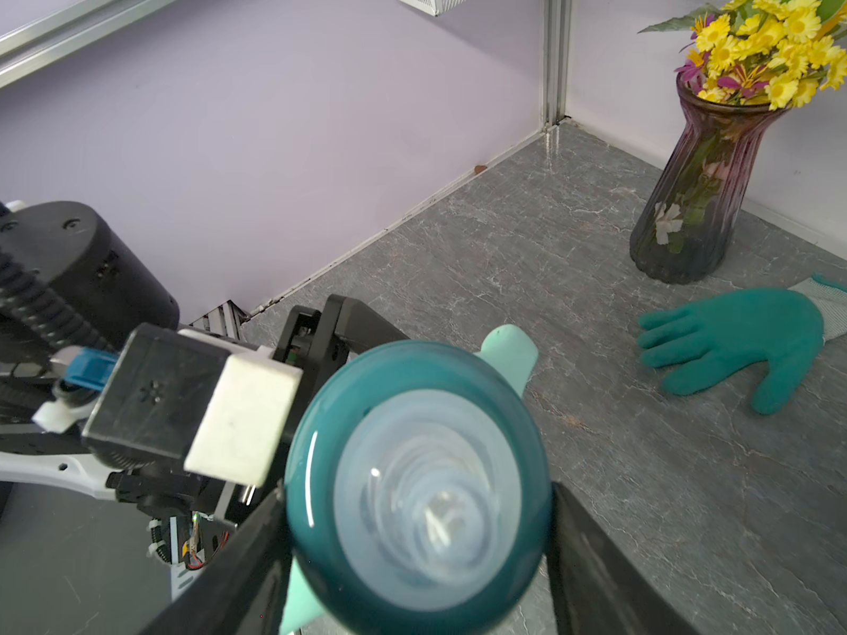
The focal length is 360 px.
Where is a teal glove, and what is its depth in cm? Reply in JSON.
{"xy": [745, 327], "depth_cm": 38.0}
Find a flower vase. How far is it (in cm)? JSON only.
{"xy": [681, 236], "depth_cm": 39.9}
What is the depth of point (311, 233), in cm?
62.3
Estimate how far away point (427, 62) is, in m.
0.553
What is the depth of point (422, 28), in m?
0.524
